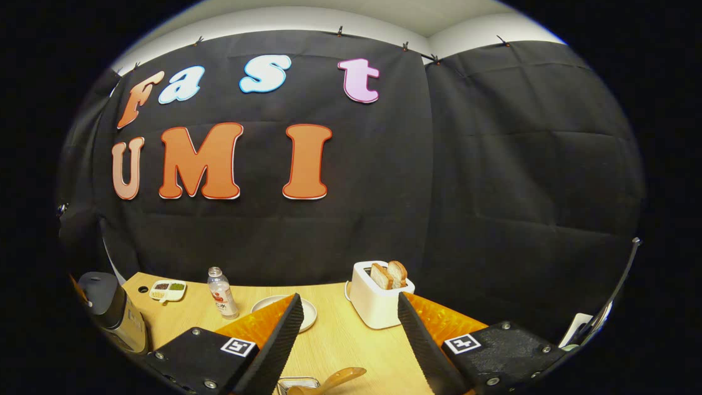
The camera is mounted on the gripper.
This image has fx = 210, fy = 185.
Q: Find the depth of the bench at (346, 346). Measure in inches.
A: 15.4 inches
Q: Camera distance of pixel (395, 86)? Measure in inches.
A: 31.5 inches
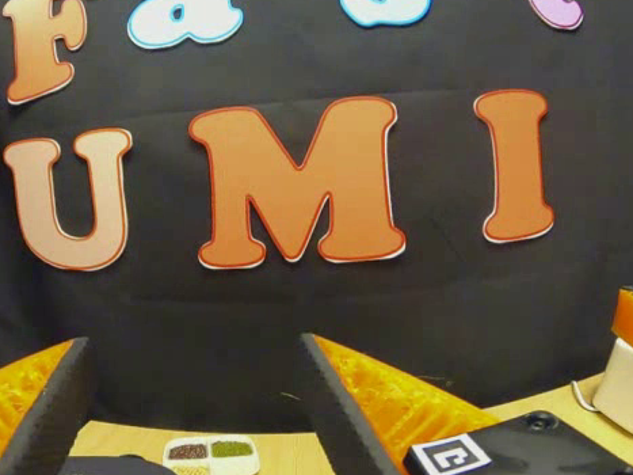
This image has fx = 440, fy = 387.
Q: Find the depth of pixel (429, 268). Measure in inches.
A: 30.4 inches
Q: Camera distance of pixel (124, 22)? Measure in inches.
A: 28.8 inches
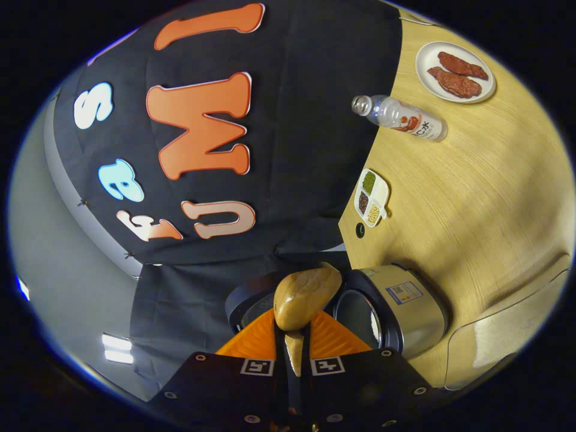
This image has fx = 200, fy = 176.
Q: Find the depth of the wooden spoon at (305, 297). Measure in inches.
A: 4.0 inches
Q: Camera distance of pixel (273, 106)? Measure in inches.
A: 18.7 inches
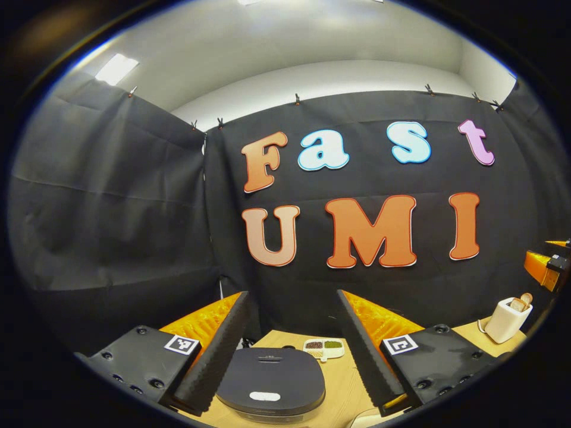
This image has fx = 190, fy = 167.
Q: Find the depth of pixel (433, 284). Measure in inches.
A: 20.8 inches
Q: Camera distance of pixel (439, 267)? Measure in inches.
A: 20.8 inches
